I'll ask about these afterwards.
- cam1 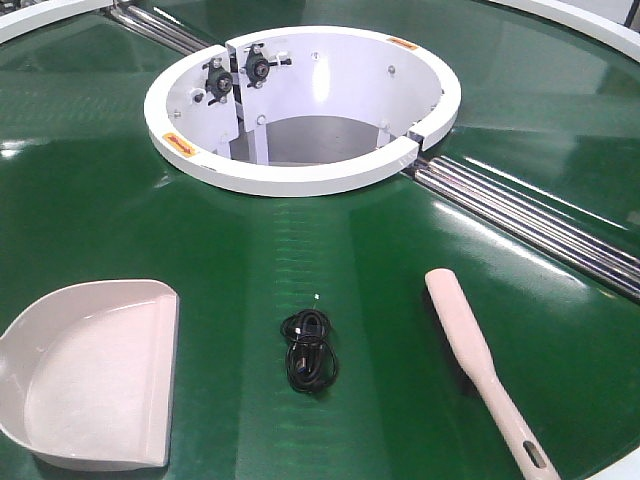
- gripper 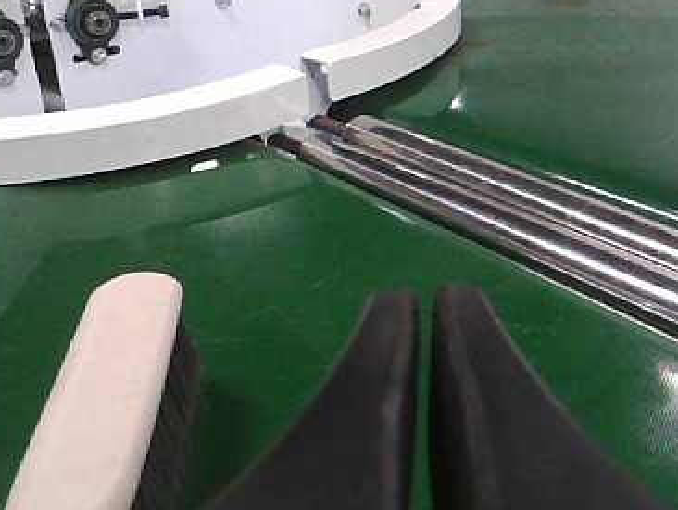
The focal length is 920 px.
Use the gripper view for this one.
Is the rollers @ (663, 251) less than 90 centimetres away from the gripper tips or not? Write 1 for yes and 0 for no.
1
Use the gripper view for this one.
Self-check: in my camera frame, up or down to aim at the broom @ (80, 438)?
down
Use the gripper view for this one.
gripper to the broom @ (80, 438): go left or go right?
left
